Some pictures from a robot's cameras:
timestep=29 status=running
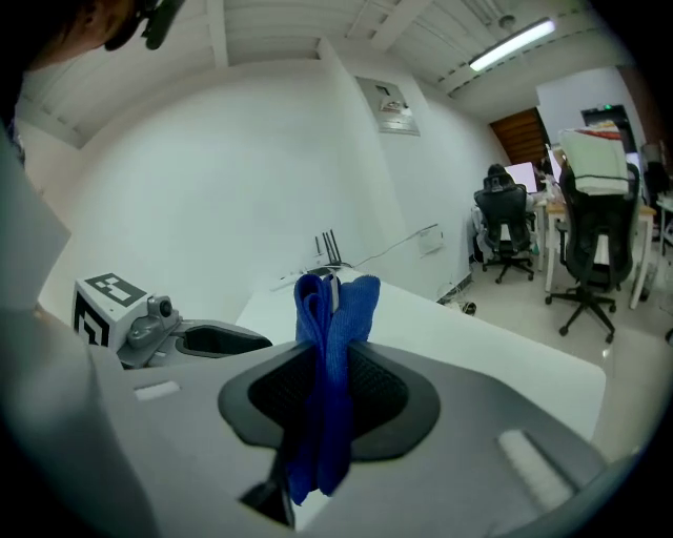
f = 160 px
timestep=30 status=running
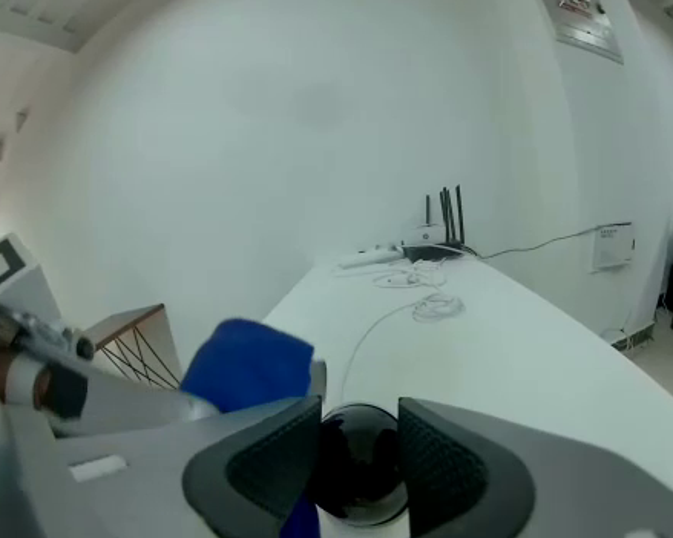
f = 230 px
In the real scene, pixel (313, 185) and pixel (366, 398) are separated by 0.858 metres, point to point.
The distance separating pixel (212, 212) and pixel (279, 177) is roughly 0.357 metres.
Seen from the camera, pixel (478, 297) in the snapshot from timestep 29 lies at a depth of 1.193 metres.
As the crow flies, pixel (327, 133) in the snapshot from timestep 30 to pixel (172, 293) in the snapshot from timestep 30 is 1.110 metres.
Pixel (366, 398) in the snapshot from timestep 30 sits 0.250 metres from the camera.
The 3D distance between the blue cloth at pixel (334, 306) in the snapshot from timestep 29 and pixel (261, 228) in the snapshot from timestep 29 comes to 1.003 metres.
